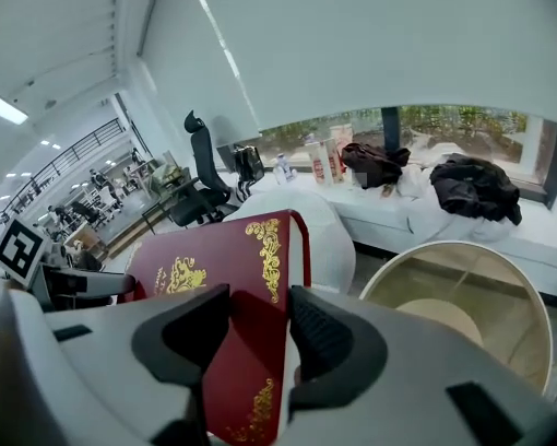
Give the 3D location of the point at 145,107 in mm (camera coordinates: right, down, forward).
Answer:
(-2073, -1792, 1746)

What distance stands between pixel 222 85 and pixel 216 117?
0.342 metres

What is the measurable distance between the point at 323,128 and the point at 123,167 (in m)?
4.964

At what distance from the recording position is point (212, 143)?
5.291 feet

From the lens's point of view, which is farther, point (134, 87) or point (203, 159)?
point (134, 87)

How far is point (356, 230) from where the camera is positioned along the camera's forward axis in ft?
2.956

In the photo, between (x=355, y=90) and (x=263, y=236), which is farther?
(x=355, y=90)

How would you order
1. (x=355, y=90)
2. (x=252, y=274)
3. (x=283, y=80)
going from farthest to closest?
1. (x=283, y=80)
2. (x=355, y=90)
3. (x=252, y=274)

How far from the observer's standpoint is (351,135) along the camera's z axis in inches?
40.23

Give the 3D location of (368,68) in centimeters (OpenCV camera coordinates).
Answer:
(38.9, -61.7, 46.9)

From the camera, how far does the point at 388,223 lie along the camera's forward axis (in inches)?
28.77

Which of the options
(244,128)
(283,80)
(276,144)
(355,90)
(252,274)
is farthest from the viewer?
(276,144)

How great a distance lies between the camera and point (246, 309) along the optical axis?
0.109 m

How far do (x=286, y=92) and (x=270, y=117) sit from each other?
0.740ft

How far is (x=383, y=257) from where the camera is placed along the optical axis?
0.895 m

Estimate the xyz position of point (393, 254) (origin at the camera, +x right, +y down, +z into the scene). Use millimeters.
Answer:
(641, 181, 831)

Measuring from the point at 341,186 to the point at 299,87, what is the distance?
1.958 feet

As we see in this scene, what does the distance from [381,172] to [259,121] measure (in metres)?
0.862

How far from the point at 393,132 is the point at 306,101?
47.2 centimetres

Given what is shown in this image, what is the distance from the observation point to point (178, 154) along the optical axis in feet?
7.406

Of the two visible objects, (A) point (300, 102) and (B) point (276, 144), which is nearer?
(A) point (300, 102)

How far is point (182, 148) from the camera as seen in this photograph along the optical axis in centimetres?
221.3

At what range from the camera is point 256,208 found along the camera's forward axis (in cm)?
106.9
